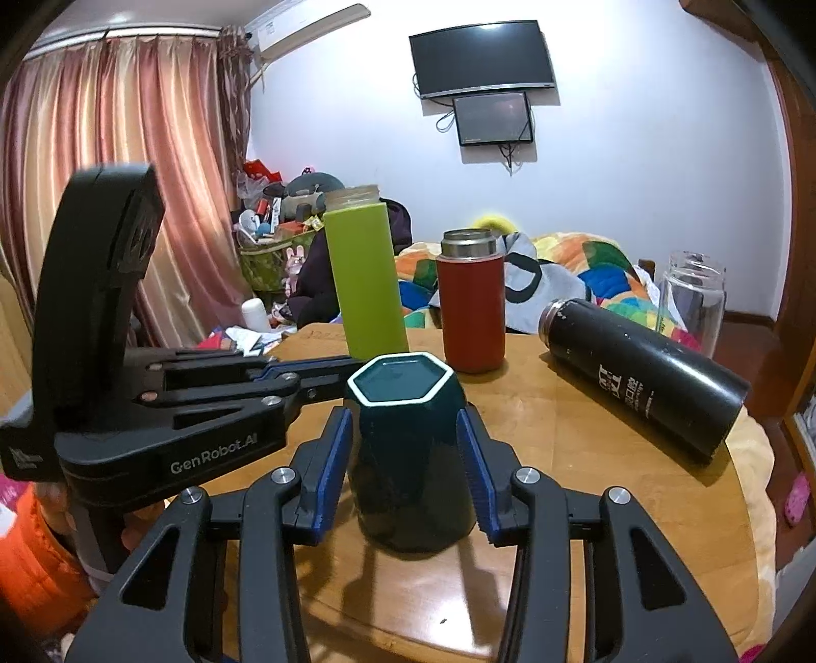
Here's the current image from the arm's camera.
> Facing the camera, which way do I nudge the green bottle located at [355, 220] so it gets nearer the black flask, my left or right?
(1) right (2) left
(2)
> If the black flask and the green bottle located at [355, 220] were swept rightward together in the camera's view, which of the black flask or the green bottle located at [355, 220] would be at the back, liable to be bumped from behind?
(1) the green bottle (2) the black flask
(1)
